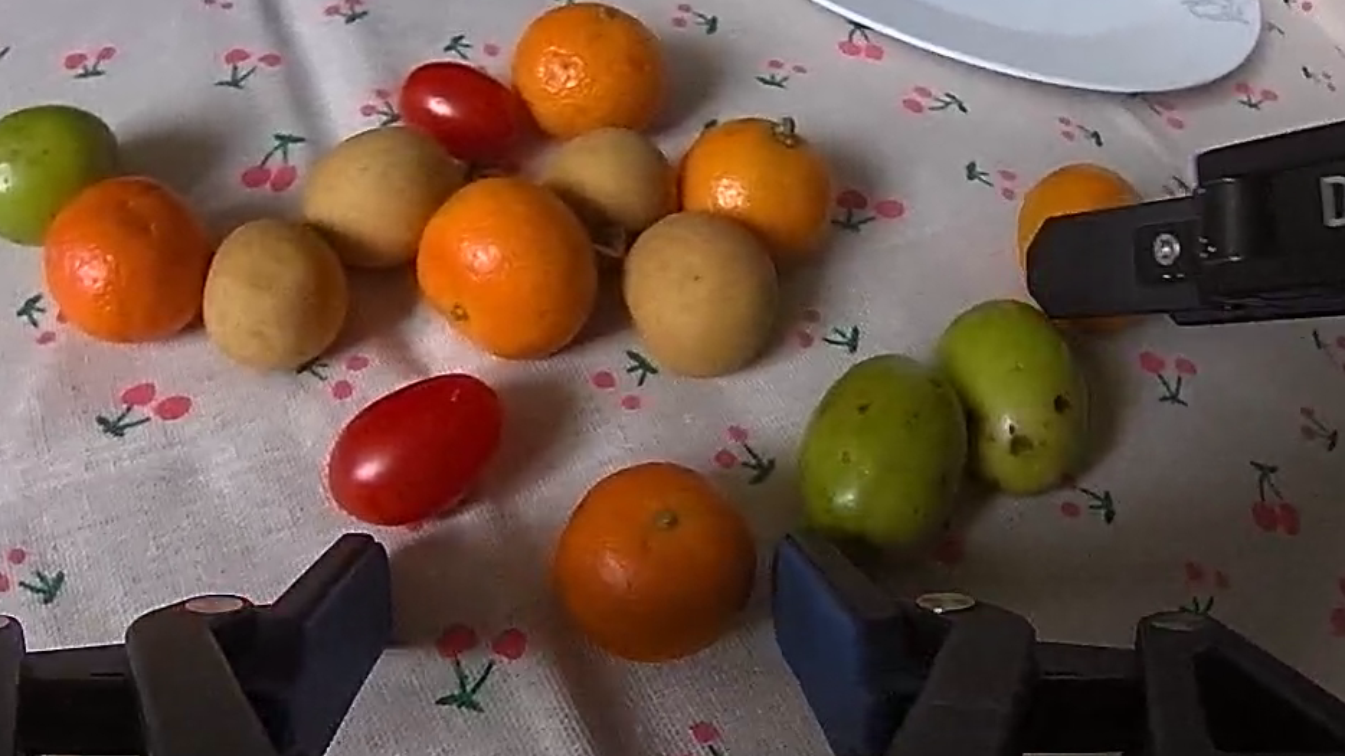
Question: Given a 5 cm finger opening, is the red tomato @ (416, 448) too wide?
[A] Yes
[B] No
Answer: B

Question: Must the red tomato @ (416, 448) go left or right to be in the horizontal centre of the picture?
[A] right
[B] left
Answer: A

